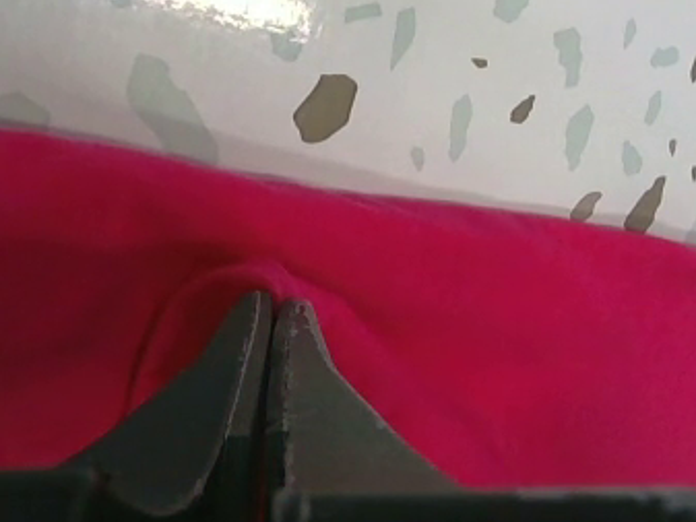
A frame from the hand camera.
Distance of the surface at (166,296) from camera < 0.1 m? Answer in JSON. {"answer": false}
Depth to the surface at (120,135), please. Give it in m. Answer in JSON. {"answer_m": 0.164}
For the surface at (387,232) and the surface at (257,312), whose distance to the camera is larger? Answer in JSON. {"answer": "surface at (387,232)"}
How long would a straight line from the surface at (166,296) to the surface at (242,442) be (m)? Answer in JSON. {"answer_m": 0.090}
Which of the surface at (242,442) and the surface at (467,91) is at the greater distance from the camera? Answer in JSON. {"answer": "surface at (467,91)"}
